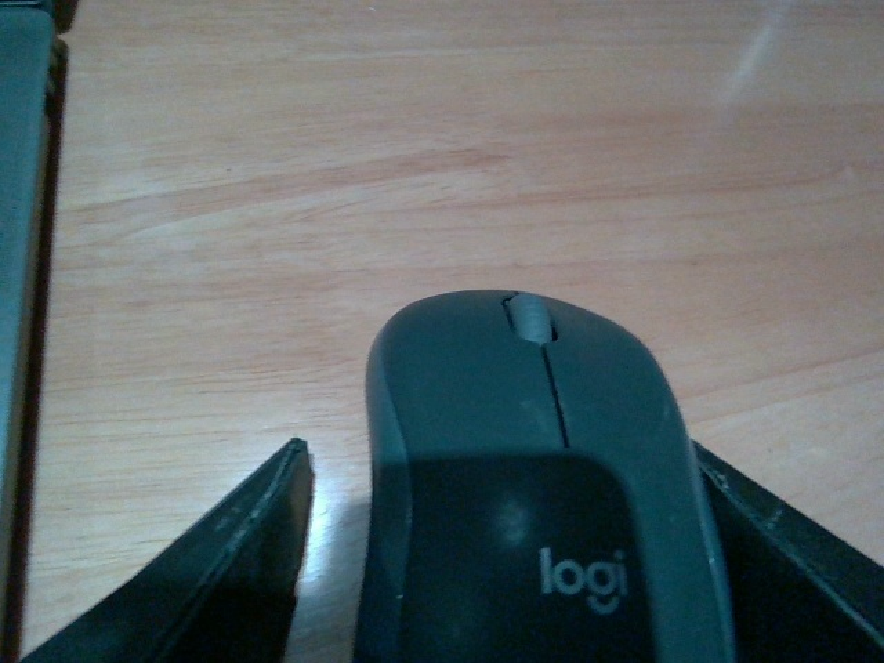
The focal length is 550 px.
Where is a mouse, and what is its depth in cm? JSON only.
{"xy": [524, 401], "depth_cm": 8.6}
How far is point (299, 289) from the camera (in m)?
0.130
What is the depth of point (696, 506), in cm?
8.1
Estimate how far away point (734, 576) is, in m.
0.083
